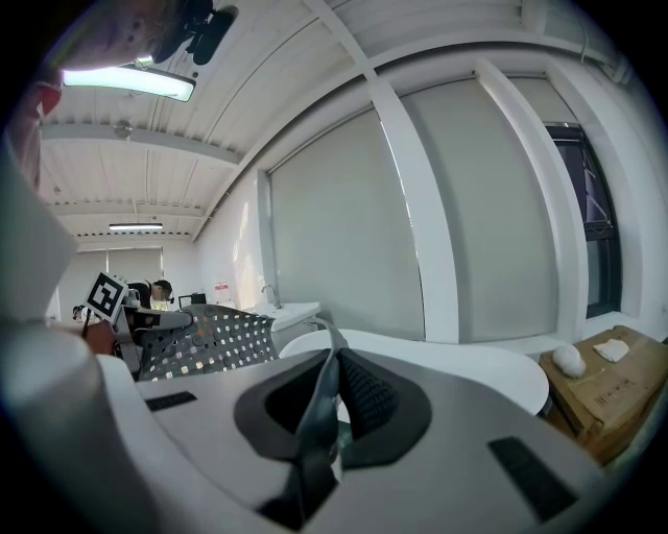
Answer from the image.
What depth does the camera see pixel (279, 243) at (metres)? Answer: 1.86 metres
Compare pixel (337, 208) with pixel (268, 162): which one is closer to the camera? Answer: pixel (337, 208)
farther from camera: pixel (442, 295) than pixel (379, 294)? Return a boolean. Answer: false
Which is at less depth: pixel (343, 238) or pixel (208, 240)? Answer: pixel (343, 238)
